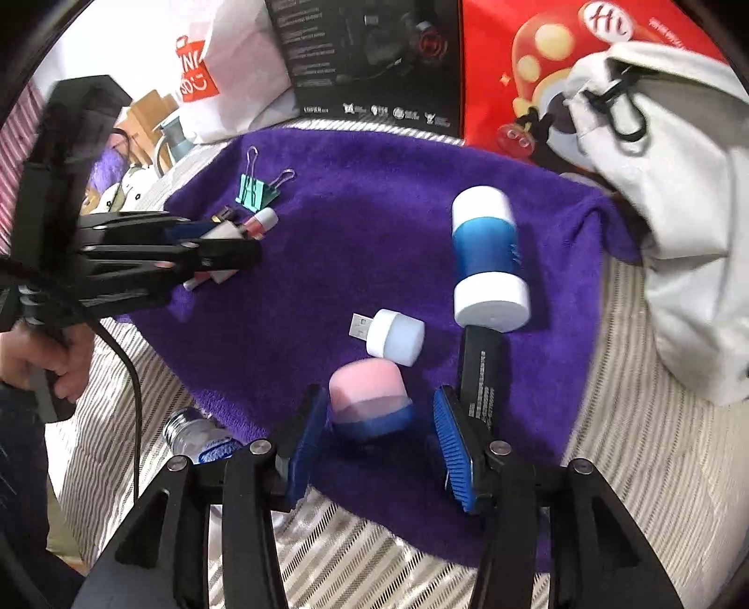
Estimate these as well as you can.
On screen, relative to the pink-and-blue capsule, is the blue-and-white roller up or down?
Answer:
up
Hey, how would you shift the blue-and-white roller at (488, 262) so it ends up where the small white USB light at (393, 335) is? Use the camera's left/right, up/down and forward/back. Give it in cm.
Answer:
4.3 cm to the left, 3.3 cm down and 0.4 cm forward
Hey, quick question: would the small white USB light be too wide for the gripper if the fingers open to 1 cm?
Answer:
yes
